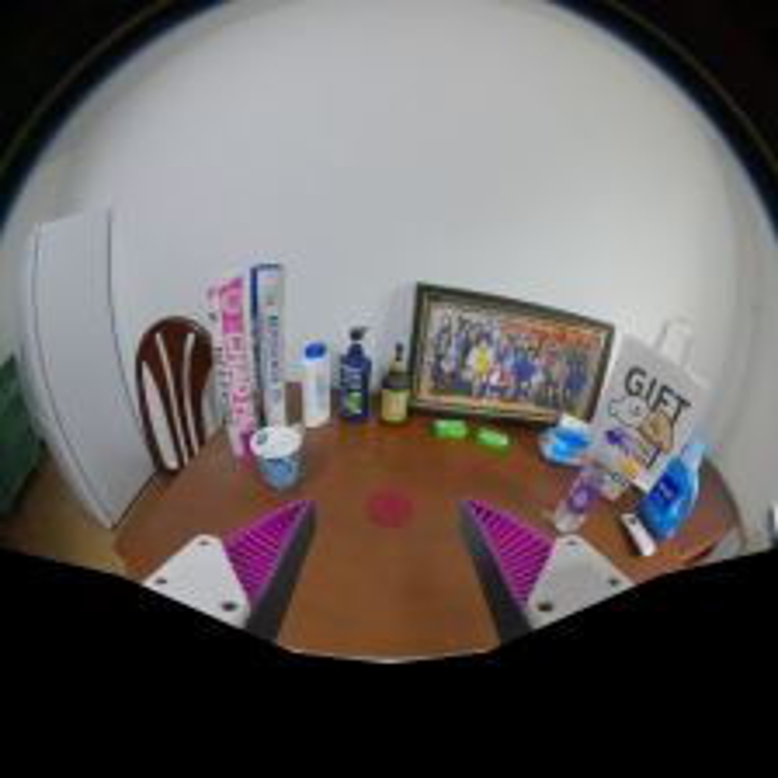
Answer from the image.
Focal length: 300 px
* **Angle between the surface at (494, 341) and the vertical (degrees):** 12
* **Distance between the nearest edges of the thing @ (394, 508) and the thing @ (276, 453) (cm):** 13.1
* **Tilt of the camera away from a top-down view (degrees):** 62
